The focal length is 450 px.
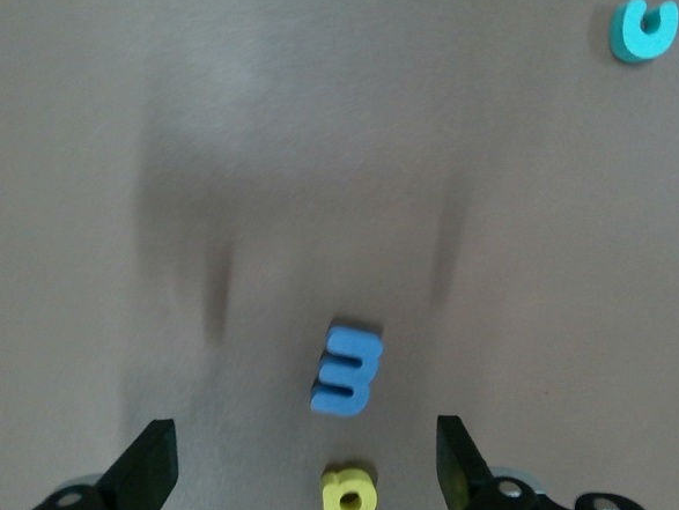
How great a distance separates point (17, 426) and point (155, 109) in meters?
0.140

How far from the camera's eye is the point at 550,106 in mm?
189

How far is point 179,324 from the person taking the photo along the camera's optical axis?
0.598 feet

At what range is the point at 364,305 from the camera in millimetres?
193

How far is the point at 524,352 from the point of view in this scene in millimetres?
210

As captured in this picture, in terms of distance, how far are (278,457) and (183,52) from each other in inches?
6.78

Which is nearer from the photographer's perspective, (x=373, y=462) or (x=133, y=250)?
(x=133, y=250)

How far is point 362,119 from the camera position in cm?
17.8

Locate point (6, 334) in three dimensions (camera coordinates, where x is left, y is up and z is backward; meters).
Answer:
(0.130, -0.031, -0.172)

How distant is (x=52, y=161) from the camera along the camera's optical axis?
16.4cm

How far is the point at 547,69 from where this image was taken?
0.611 feet

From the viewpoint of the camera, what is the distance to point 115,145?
16.6 centimetres

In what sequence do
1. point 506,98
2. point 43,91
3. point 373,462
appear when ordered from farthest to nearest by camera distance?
point 373,462 > point 506,98 > point 43,91

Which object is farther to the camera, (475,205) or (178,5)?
(475,205)

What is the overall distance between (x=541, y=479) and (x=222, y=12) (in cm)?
25.7

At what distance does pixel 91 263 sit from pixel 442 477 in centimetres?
14.8

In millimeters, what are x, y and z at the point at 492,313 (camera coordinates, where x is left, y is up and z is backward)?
(-69, -27, -203)

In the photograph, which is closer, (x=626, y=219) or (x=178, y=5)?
(x=178, y=5)

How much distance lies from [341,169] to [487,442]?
148 mm

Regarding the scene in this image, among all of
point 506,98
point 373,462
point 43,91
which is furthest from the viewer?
point 373,462

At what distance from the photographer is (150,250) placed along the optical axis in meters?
0.175

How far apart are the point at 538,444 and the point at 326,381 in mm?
116

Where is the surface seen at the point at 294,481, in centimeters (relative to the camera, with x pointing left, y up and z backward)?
(2.1, -10.4, -20.4)
